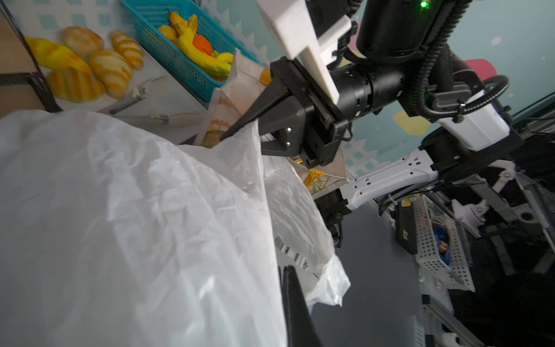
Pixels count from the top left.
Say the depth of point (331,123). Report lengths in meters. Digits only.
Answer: 0.164
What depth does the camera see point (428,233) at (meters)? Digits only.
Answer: 0.722
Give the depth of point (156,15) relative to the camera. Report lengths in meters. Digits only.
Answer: 0.614
